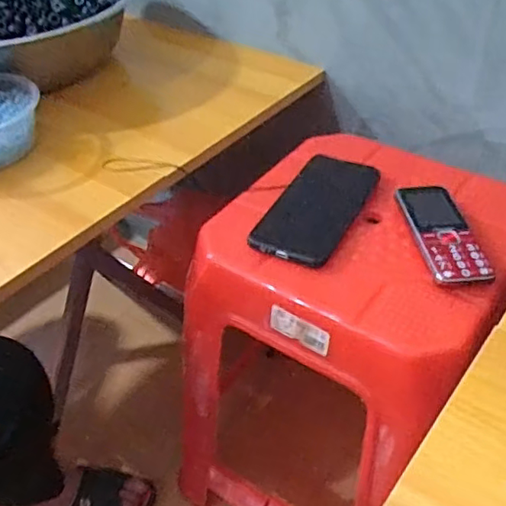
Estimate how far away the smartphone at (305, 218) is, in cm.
57.7
